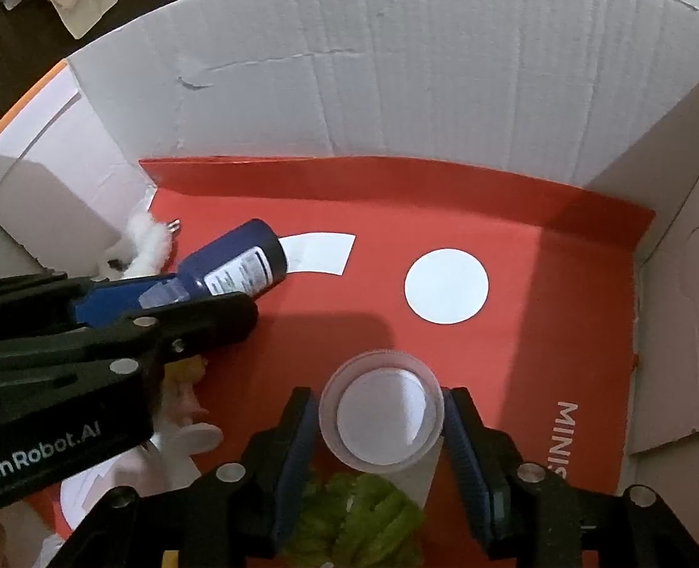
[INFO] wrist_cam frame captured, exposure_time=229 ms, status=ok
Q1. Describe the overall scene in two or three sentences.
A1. Black robot grippers reach into a box with white cardboard walls and a red bottom. One gripper holds a round clear-rimmed item, while another arm extends in from the left near a dark blue bottle. A green leafy-looking object, white paper pieces and a few other small items are also in the box.

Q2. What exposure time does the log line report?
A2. The log line reports an exposure time of 229 ms.

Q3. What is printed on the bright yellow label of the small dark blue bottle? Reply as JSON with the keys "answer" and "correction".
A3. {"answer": null, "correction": "The label on the dark blue bottle is white, not yellow, and it carries small print and a barcode."}

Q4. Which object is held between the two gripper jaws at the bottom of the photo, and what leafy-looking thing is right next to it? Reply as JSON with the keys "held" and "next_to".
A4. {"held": "round clear-rimmed container with a white center", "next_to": "green leafy-looking object"}

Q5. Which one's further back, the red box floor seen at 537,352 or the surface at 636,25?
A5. The red box floor seen at 537,352.

